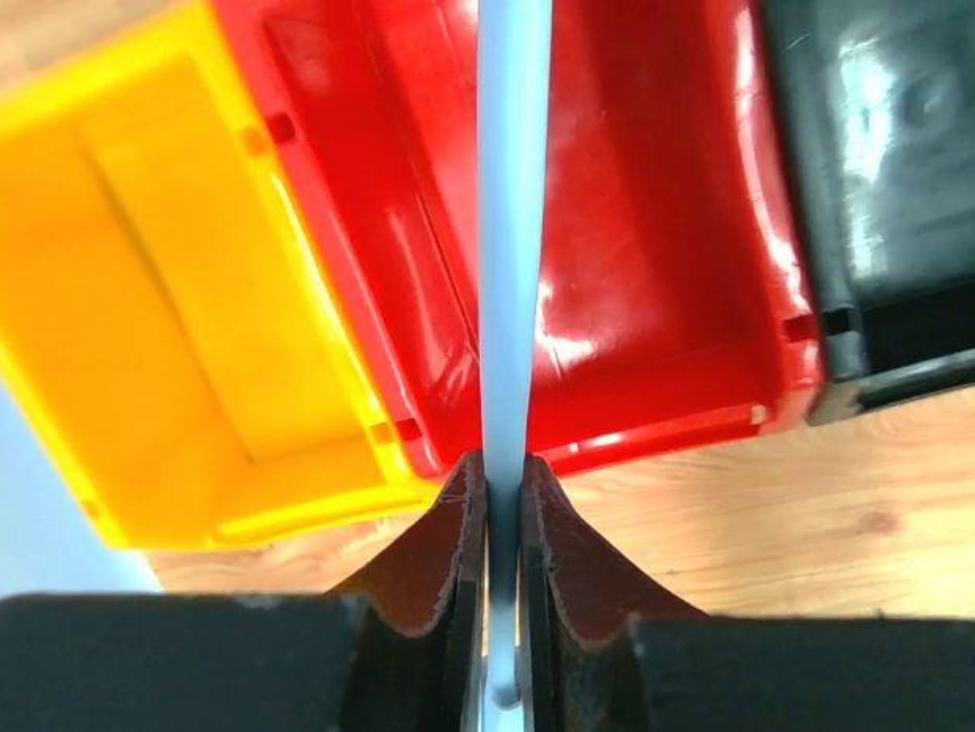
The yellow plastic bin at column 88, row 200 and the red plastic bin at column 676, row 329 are 8.9 inches apart.
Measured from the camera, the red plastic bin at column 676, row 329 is 10.2 inches away.
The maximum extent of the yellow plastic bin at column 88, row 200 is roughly 6.9 inches.
